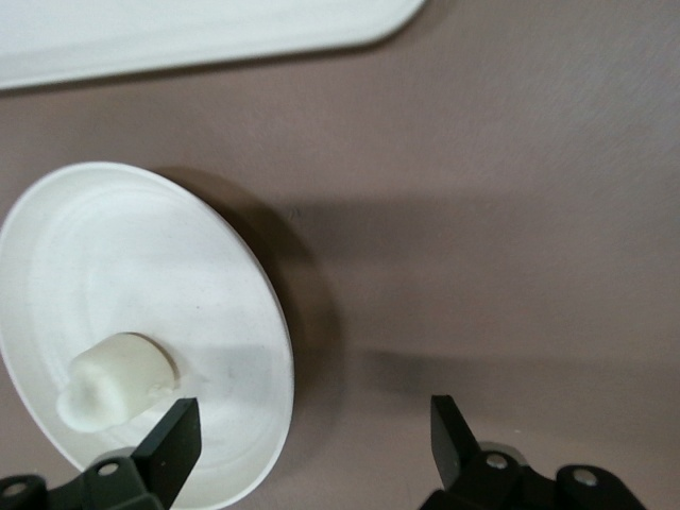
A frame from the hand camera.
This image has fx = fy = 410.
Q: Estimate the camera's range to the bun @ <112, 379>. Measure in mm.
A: 222 mm.
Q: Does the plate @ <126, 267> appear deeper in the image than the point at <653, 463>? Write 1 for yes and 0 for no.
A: 1
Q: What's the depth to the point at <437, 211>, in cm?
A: 17.6 cm.
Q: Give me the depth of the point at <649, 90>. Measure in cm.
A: 14.3 cm.
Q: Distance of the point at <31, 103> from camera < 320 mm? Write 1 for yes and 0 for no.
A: 1
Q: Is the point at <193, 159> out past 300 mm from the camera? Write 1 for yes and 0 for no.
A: 0
